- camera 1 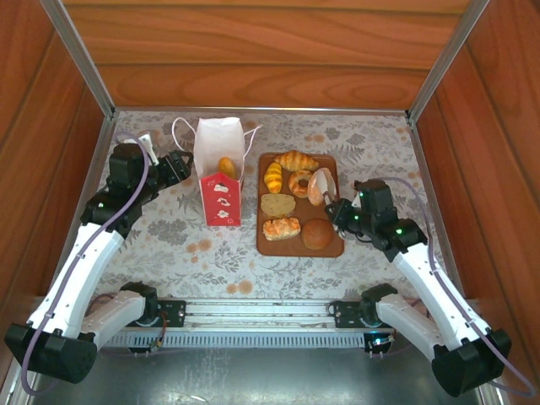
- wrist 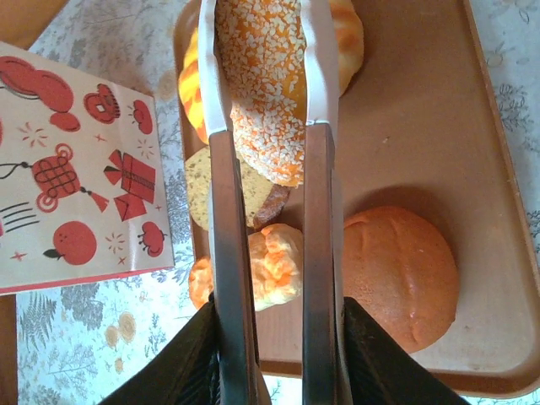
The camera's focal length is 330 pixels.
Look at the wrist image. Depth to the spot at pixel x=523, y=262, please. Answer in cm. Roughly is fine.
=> 19 centimetres
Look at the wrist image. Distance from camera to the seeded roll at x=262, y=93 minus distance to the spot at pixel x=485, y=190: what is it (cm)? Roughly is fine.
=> -8 centimetres
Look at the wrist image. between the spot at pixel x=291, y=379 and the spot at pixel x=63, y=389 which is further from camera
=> the spot at pixel x=63, y=389
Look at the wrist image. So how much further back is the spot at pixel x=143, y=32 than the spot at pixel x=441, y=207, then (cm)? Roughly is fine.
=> 21 centimetres
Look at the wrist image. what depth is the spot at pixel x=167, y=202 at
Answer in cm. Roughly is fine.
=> 38 centimetres
